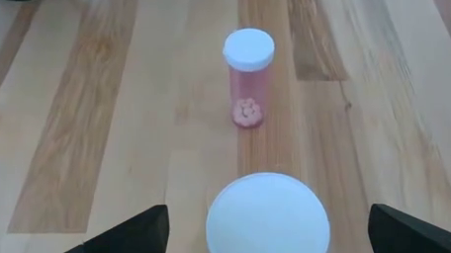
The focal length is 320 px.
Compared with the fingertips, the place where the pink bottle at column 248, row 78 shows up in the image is higher.
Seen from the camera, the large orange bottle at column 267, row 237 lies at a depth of 4 inches.
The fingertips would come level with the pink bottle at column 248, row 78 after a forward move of 3 inches.
